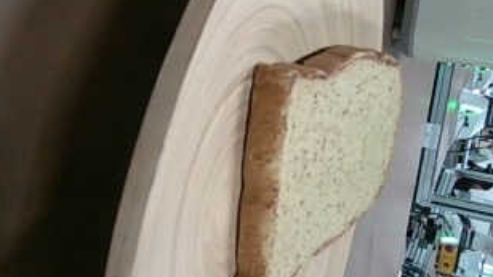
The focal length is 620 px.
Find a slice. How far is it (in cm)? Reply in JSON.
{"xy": [325, 112], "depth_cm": 30.0}
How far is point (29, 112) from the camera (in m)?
0.165
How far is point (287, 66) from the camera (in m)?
0.273
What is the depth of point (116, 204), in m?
0.212
